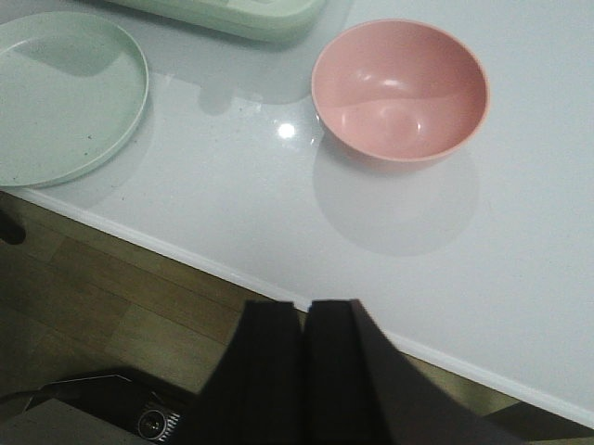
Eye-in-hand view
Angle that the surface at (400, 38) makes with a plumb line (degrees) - 32°
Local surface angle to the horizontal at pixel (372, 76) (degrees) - 56°
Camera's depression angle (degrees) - 67°
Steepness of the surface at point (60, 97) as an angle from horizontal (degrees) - 1°
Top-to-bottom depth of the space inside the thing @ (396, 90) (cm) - 5.0 cm
